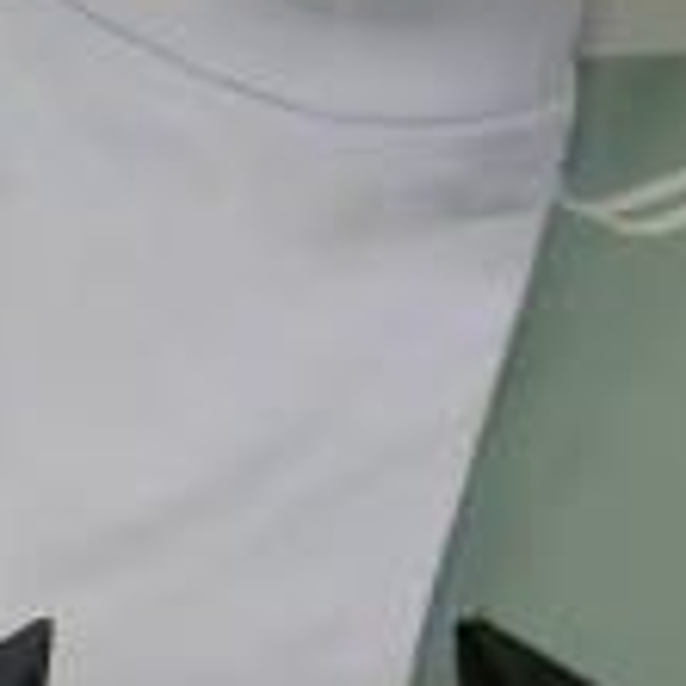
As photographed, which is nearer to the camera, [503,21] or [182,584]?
[503,21]

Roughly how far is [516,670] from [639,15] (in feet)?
0.28

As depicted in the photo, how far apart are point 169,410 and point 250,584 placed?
0.113 feet

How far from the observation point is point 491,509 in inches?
8.73

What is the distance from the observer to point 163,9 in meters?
0.22

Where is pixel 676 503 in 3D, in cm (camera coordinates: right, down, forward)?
(4.8, 2.3, 20.6)

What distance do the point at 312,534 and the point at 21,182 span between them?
0.08 meters

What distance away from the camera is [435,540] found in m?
0.23

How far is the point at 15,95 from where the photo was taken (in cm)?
23.6

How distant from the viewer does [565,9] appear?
0.615 ft

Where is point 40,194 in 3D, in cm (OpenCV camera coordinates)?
(-5.2, -2.6, 24.1)

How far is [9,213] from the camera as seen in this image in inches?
9.70

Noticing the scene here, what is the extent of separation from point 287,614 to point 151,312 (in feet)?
0.19

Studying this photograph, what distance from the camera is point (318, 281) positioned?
0.726 ft

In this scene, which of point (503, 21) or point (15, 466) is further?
point (15, 466)

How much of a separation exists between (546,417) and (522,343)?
0.039 ft

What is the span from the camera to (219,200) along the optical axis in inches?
8.84

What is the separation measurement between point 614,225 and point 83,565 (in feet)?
0.41

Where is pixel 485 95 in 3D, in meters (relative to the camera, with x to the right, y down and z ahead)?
(0.019, -0.034, 0.197)

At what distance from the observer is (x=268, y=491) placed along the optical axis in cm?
24.1
